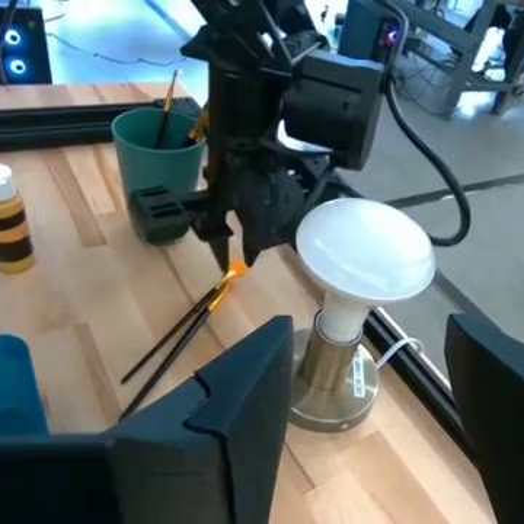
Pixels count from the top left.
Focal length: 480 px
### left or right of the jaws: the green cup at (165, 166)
Left.

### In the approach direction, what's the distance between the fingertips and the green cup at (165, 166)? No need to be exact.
Approximately 35 cm.

